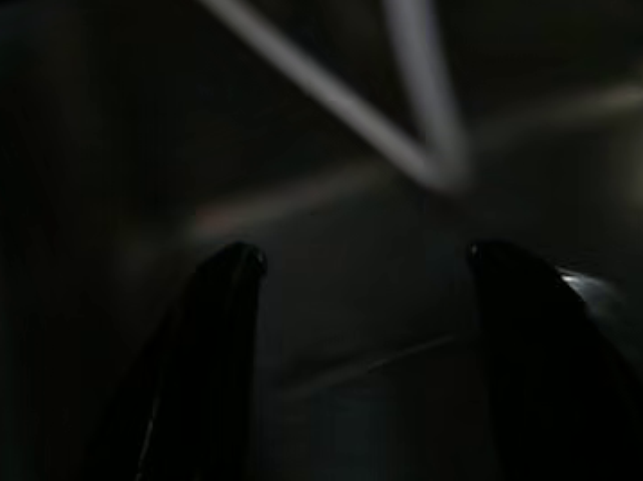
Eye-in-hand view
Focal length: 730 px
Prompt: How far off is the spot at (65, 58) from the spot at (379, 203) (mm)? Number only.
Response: 208

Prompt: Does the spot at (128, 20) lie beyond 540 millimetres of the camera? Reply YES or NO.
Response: NO

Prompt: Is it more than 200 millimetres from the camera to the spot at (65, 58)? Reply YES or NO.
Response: YES

